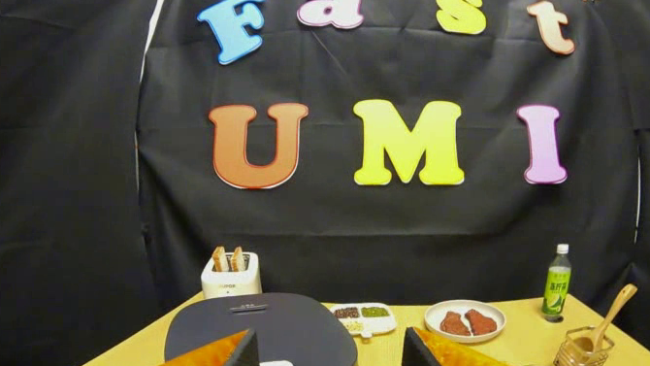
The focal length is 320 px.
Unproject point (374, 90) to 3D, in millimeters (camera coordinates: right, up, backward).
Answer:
(156, 336, -941)

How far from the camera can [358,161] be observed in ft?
3.084

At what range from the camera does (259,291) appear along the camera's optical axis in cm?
63.1

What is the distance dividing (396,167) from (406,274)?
0.383 meters

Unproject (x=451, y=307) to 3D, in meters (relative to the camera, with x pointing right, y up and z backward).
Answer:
(0.322, -0.358, -0.683)

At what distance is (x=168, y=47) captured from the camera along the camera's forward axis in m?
0.949

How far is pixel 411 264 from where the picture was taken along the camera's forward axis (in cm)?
90.9

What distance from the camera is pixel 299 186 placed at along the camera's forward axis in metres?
0.938

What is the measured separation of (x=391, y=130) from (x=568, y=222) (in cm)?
70.9

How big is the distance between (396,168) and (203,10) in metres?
0.991

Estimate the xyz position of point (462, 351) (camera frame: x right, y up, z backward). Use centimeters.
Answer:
(5.8, -8.1, -10.4)

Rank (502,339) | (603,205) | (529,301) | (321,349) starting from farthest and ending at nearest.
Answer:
1. (603,205)
2. (529,301)
3. (502,339)
4. (321,349)

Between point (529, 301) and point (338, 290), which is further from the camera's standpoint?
point (338, 290)

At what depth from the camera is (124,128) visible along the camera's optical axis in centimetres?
86.3

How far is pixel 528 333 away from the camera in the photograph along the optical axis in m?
0.510

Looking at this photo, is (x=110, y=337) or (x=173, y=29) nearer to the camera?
(x=110, y=337)

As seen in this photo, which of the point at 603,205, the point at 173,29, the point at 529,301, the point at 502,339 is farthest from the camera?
the point at 173,29

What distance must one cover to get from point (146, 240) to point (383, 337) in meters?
0.835

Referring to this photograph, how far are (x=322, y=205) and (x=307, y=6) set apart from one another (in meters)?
0.794

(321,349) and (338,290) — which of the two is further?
(338,290)

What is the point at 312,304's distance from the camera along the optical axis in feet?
1.264

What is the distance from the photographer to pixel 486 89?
0.882 metres

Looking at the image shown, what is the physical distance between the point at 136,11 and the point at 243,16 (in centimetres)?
43.6
